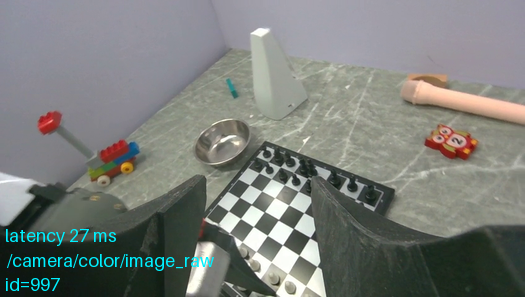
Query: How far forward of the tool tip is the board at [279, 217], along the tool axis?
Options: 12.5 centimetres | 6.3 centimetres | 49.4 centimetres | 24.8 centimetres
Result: 12.5 centimetres
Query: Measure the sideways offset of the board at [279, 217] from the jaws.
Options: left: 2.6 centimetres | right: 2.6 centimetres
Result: right: 2.6 centimetres
